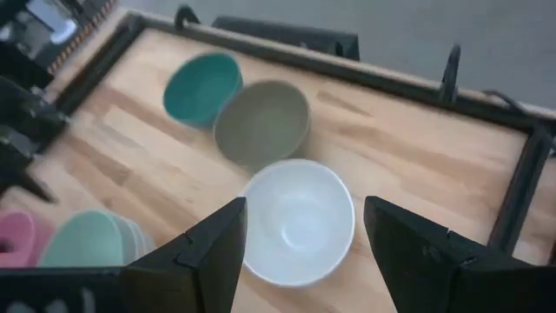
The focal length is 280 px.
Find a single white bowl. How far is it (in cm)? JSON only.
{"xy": [296, 221], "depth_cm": 39.5}
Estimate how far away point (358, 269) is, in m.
0.359
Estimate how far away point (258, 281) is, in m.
0.389
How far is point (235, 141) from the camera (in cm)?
44.7
